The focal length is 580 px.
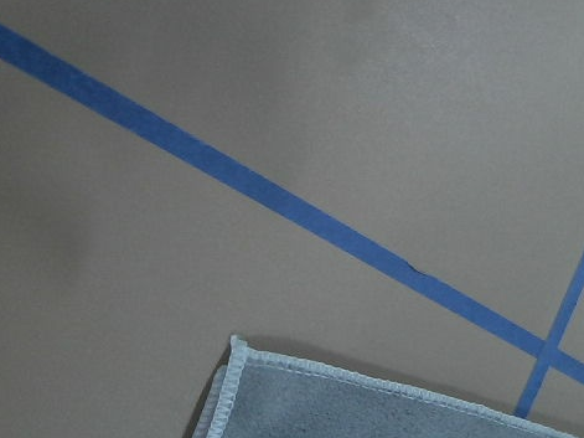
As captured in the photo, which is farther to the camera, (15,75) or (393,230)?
(393,230)

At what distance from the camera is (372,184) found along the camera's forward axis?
25.3cm

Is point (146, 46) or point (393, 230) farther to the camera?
point (393, 230)

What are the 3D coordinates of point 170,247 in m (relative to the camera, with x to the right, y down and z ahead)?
(-0.047, 0.011, 0.226)

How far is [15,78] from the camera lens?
202 mm

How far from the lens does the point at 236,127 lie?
0.755 ft

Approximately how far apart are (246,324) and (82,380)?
0.064 metres

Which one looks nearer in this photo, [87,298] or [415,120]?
[87,298]

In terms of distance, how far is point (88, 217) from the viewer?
215 millimetres

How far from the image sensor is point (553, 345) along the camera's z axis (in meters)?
0.300

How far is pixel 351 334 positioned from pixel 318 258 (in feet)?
0.128

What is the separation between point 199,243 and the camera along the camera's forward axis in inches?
9.03

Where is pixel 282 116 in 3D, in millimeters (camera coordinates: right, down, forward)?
(-4, -42, 236)

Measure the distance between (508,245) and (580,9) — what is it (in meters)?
0.127

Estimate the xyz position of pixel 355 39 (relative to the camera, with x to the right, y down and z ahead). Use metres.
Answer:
(0.027, -0.077, 0.244)

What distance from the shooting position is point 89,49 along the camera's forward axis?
20.9cm

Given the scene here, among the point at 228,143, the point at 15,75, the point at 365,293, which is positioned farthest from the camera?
the point at 365,293

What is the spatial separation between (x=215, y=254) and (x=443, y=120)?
0.121 meters

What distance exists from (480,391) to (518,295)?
52mm

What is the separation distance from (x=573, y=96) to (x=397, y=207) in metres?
0.117

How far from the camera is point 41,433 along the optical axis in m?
0.217

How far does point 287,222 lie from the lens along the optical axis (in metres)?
0.241

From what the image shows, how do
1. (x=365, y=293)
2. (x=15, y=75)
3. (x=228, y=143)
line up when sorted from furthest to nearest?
(x=365, y=293), (x=228, y=143), (x=15, y=75)
